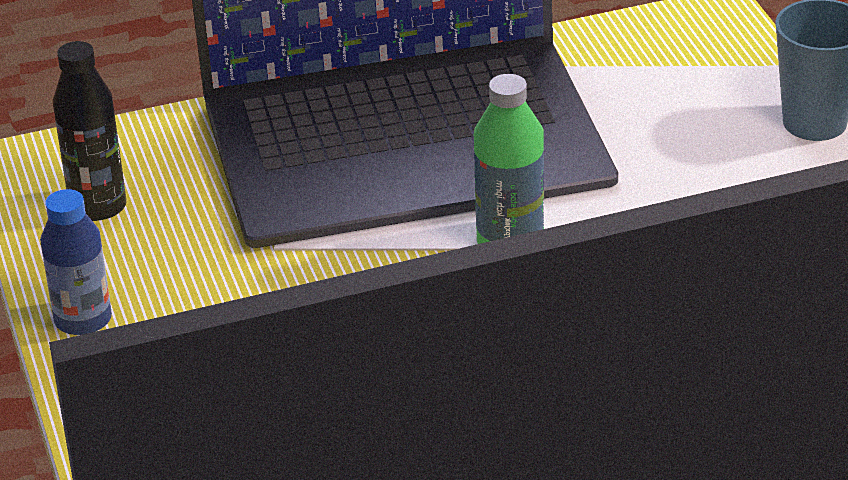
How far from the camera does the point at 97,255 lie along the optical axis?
6.381 ft

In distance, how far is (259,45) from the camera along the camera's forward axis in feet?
7.211

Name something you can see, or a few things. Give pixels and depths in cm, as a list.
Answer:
- bottle (74, 266): 193.5 cm

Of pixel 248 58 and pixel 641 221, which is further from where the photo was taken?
pixel 248 58

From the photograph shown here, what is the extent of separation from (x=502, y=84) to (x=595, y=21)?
381 millimetres

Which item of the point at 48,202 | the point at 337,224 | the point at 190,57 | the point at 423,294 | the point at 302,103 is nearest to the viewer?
the point at 423,294

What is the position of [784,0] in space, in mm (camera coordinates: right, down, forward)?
(573, -381, 3859)

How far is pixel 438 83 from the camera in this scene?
7.273 ft

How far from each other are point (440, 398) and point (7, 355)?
5.911 ft

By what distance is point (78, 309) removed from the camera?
77.24 inches

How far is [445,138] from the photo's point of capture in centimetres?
214.9

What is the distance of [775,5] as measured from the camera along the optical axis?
12.627 feet

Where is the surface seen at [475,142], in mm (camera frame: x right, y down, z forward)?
(42, -80, 1984)

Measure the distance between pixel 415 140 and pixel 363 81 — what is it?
0.107 meters

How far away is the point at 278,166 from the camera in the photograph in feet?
6.972

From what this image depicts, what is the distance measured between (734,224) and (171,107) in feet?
2.723

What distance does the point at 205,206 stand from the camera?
6.918ft

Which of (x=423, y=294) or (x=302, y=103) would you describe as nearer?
(x=423, y=294)
